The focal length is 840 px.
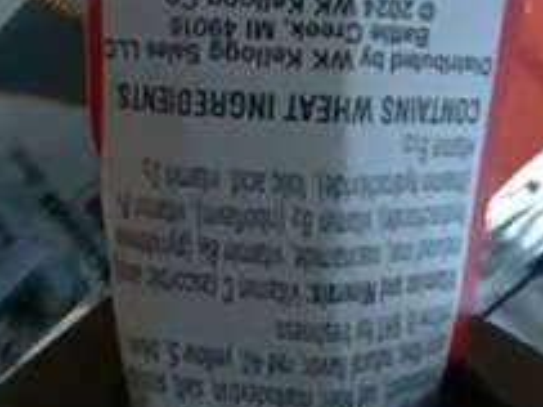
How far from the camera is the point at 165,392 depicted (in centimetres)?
7.9

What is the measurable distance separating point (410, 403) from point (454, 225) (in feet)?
0.059

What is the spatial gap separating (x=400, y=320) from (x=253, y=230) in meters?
0.017

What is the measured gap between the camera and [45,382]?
0.072m

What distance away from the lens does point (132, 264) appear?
0.077 m

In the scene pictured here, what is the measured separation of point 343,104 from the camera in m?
0.072

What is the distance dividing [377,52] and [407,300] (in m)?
0.024

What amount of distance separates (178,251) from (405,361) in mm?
25

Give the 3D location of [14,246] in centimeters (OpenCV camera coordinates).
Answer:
(-90.4, 14.9, 284.7)

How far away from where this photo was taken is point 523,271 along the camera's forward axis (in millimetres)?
2794

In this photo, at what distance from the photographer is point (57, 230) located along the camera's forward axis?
295.3 centimetres

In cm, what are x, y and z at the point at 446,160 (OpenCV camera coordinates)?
(1.6, -0.4, 7.8)

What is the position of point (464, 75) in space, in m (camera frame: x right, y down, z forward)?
(0.017, -0.012, 0.076)

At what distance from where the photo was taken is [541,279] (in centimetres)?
280.3

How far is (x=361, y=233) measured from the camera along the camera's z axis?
7.6 centimetres

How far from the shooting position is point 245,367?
79 millimetres

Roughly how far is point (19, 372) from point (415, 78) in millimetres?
44
